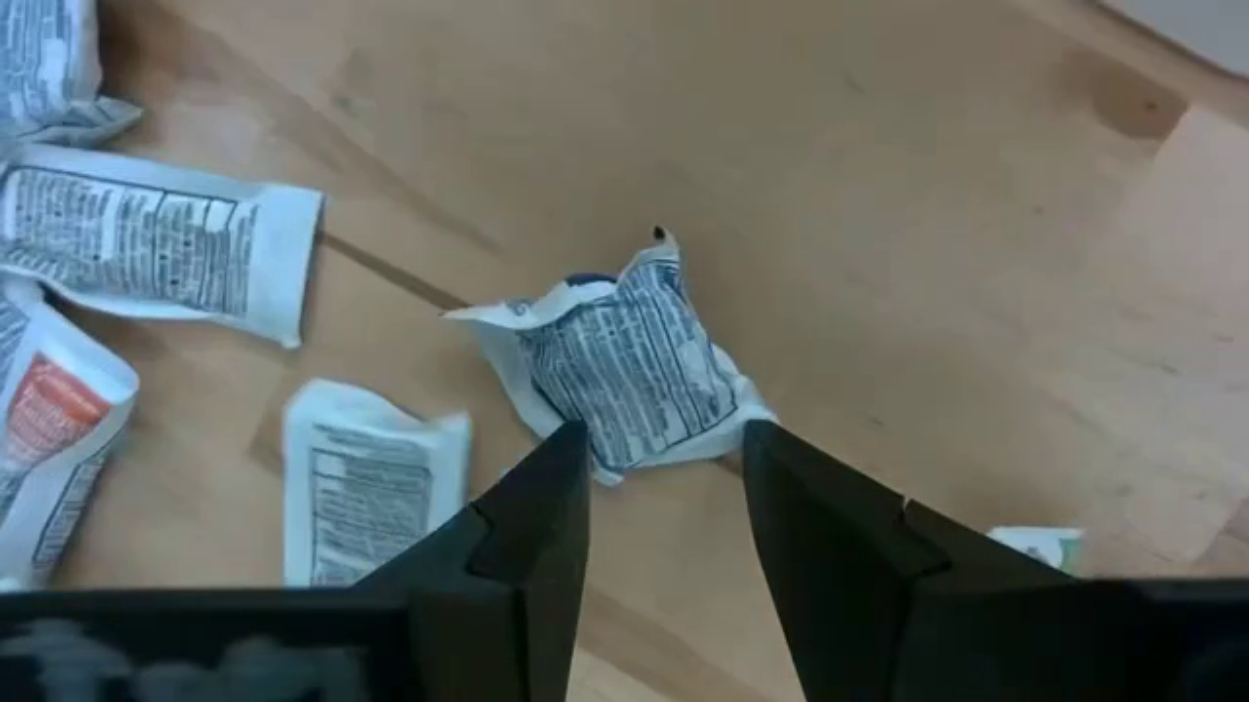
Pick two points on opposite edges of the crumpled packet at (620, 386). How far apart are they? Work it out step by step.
Real size ≈ 3.6 cm
Edge pixels: (562, 281), (663, 464)
Apparent size = √((663 − 562)² + (464 − 281)²) = 209 px
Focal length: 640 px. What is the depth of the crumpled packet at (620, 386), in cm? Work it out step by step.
Distance = focal length × real size ÷ apparent size = 640 × 3.6 ÷ 209 = 11.0 cm
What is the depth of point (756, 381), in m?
0.115
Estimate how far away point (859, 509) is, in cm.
7.2
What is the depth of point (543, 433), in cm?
11.4
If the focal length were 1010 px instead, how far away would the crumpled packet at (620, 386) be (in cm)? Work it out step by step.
Distance = focal length × real size ÷ apparent size = 1010 × 3.6 ÷ 209 = 17.4 cm
